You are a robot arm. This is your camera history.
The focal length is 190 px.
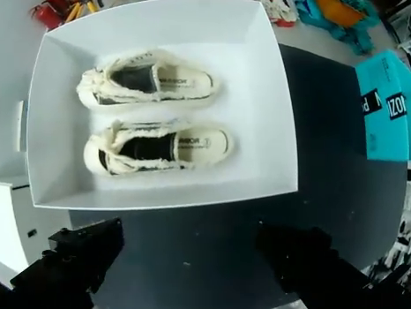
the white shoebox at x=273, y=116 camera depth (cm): 26.9
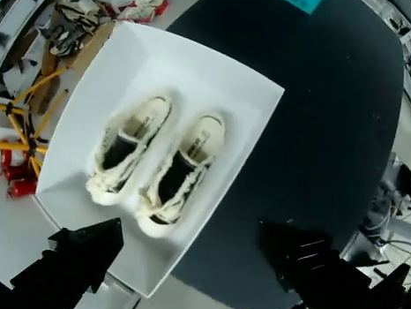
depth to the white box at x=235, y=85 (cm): 29.9
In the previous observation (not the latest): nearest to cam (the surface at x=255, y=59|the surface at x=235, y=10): surface at x=235, y=10
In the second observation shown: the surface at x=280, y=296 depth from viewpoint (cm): 34.2
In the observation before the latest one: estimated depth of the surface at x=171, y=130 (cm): 24.6
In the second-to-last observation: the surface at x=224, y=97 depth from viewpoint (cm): 34.6
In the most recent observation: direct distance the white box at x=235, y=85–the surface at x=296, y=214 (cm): 28.4
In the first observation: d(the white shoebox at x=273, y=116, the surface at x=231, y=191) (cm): 12.9
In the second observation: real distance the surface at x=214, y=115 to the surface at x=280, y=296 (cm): 46.3
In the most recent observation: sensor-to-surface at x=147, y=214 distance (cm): 29.9
